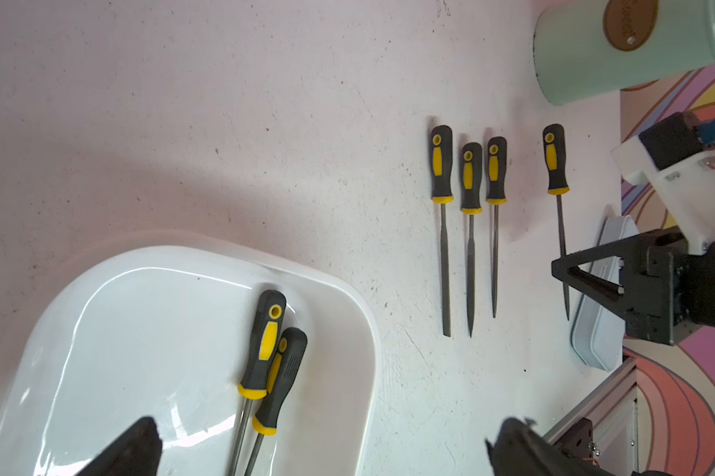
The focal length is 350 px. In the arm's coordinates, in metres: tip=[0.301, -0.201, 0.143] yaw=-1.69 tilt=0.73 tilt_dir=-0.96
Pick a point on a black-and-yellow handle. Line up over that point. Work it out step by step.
Black-and-yellow handle: at (287, 359)
Where the gripper would land: (204, 333)
Gap right in the image ~ 0.046 m
Gap up in the image ~ -0.019 m
Image right, in the arm's axes = (cos(yaw), sin(yaw)) = (cos(-1.69), sin(-1.69)) = (-0.119, -0.993)
Image up, in the arm's axes = (-sin(yaw), cos(yaw)) = (0.993, -0.119)
Move = gap right * image right + gap up * image up = 0.046 * (-0.119, -0.993) + (-0.019) * (0.993, -0.119) = (-0.024, -0.043) m
New position = tip + move = (0.301, -0.201) + (-0.024, -0.043) = (0.277, -0.244) m
Distance to move = sqrt((-0.024)**2 + (-0.043)**2) = 0.049 m
Lined up before moving (within 0.02 m)? 0.049 >= 0.02, so no
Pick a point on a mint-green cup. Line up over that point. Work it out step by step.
Mint-green cup: at (701, 30)
Where the gripper would land: (204, 333)
Gap right in the image ~ 0.375 m
Gap up in the image ~ 0.215 m
Image right, in the arm's axes = (cos(yaw), sin(yaw)) = (cos(-1.69), sin(-1.69)) = (-0.119, -0.993)
Image up, in the arm's axes = (-sin(yaw), cos(yaw)) = (0.993, -0.119)
Move = gap right * image right + gap up * image up = 0.375 * (-0.119, -0.993) + 0.215 * (0.993, -0.119) = (0.169, -0.398) m
New position = tip + move = (0.301, -0.201) + (0.169, -0.398) = (0.470, -0.599) m
Distance to move = sqrt(0.169**2 + (-0.398)**2) = 0.432 m
Lined up before moving (within 0.02 m)? 0.432 >= 0.02, so no
